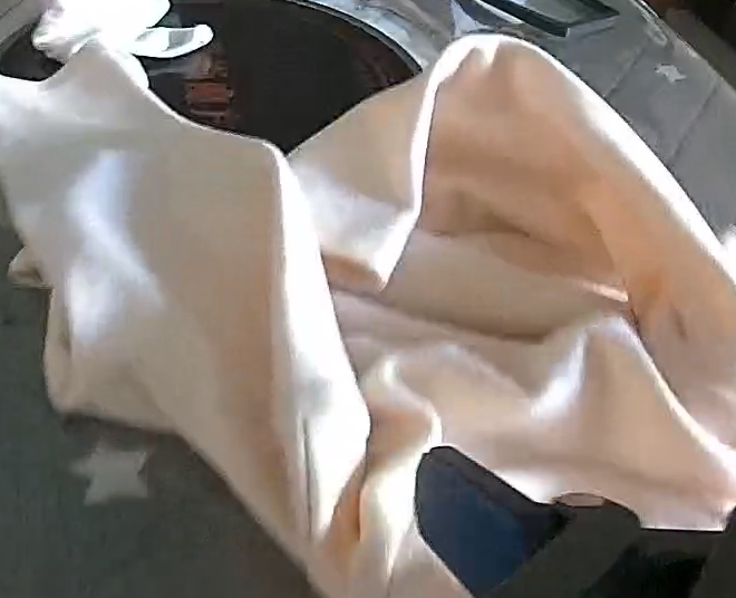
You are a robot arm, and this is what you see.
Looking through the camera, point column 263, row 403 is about 21.9 cm away.
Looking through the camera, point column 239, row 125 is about 38.5 cm away.
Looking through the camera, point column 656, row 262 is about 26.3 cm away.
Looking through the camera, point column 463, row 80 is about 29.4 cm away.
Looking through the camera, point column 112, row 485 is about 22.9 cm away.
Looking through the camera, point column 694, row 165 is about 42.5 cm away.
